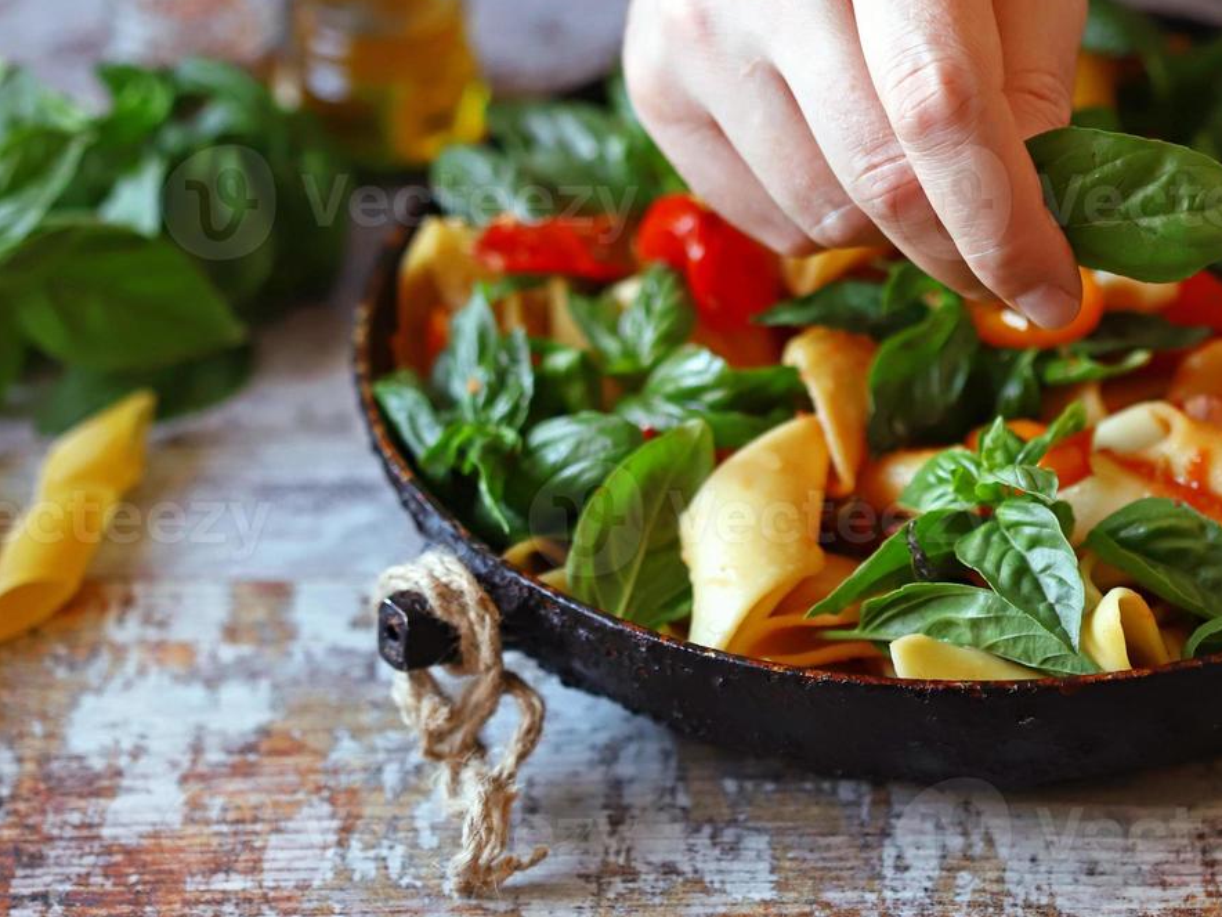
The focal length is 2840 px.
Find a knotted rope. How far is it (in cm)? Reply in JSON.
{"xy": [467, 719], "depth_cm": 64.4}
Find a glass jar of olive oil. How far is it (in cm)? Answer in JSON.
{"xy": [387, 60], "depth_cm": 85.2}
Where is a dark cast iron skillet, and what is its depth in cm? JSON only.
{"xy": [995, 712], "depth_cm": 59.6}
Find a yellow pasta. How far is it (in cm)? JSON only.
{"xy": [1203, 461], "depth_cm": 64.8}
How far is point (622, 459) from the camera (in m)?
0.655
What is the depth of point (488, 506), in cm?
65.4
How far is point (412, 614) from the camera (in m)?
0.628
